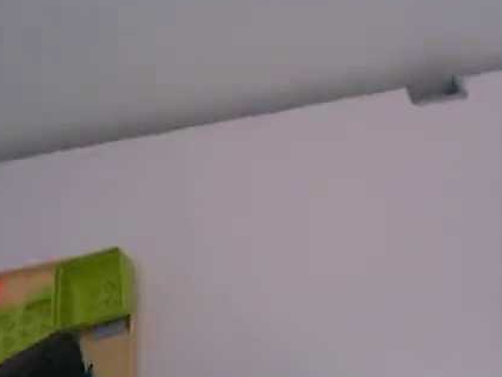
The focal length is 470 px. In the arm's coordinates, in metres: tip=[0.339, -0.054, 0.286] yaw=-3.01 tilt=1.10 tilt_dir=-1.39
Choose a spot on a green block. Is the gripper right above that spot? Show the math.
Green block: at (92, 283)
Where the gripper would land: below the picture
Error right in the picture: about -0.223 m
Error up in the picture: about 0.155 m
Picture right, in the arm's axes = (cos(yaw), sin(yaw)) = (cos(-3.01), sin(-3.01)) = (-0.991, -0.131)
Picture up, in the arm's axes = (-sin(yaw), cos(yaw)) = (0.131, -0.991)
Move = error right * picture right + error up * picture up = -0.223 * (-0.991, -0.131) + 0.155 * (0.131, -0.991) = (0.241, -0.124) m
Target = tip + move = (0.339, -0.054) + (0.241, -0.124) = (0.580, -0.178) m
Distance to move = sqrt(0.241^2 + (-0.124)^2) = 0.271 m
Lined up (within 0.02 m)? 0.271 >= 0.02, so no
